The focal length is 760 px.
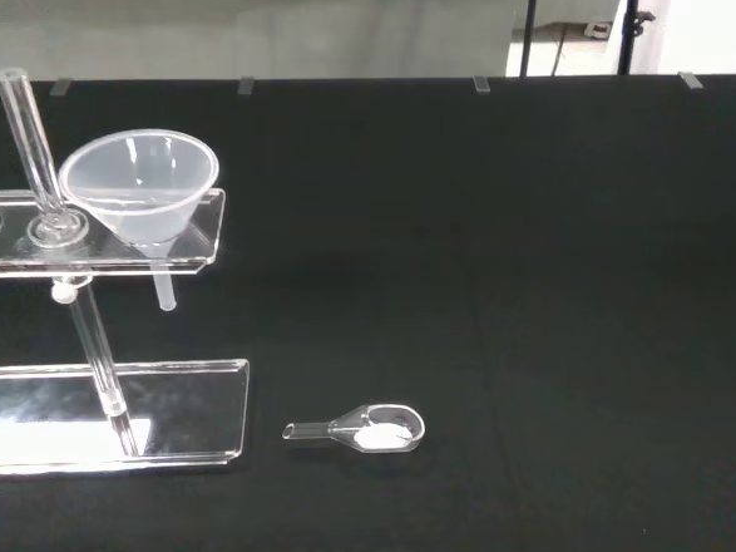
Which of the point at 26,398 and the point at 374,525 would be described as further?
the point at 26,398

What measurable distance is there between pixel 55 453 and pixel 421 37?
1.033 metres

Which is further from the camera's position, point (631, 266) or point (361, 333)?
point (631, 266)

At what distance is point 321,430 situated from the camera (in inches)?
22.93

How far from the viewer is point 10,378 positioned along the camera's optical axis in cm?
62.0

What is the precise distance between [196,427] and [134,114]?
1.612 feet

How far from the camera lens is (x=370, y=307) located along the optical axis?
2.260ft

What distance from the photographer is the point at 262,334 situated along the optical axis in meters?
0.662

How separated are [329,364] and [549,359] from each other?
0.610 feet

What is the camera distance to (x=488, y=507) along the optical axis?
1.773ft

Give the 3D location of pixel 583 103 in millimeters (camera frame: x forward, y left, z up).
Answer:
(975, -273, 219)

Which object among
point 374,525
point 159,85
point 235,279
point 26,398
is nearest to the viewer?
point 374,525

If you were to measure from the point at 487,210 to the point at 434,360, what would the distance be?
225 millimetres

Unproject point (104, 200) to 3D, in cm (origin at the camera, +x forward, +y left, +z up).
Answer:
(45.9, 15.7, 4.5)

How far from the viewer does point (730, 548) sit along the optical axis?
1.708 feet

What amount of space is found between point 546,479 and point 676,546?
0.094 metres

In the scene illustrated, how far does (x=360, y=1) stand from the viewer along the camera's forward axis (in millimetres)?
1318

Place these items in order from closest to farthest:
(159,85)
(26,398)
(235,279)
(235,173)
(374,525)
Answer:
(374,525) → (26,398) → (235,279) → (235,173) → (159,85)

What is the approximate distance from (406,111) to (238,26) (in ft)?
1.688

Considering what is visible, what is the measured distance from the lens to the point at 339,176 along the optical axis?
0.844 metres

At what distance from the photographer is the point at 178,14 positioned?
130.6 centimetres

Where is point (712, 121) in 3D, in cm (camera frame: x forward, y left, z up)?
(94.5, -42.3, 19.0)
